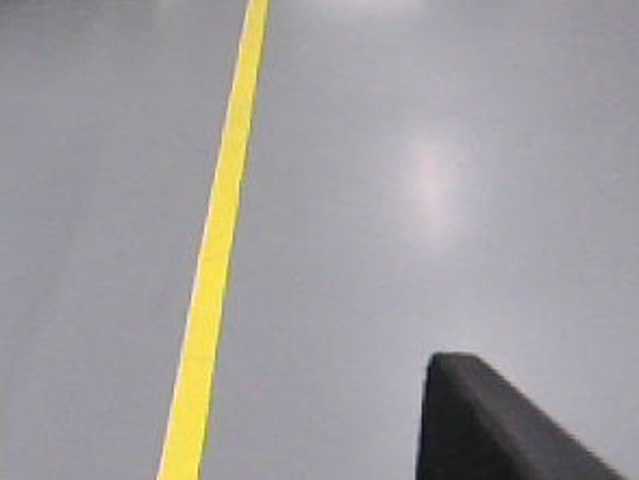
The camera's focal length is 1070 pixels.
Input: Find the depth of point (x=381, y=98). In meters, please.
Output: roughly 2.472 meters
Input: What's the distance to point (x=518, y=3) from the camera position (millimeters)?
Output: roughly 2973 millimeters
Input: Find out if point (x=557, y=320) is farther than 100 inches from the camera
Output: no
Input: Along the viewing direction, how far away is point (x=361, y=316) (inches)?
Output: roughly 71.1 inches
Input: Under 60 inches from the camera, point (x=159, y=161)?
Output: no
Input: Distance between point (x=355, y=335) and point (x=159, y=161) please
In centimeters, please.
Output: roughly 65.9 centimeters
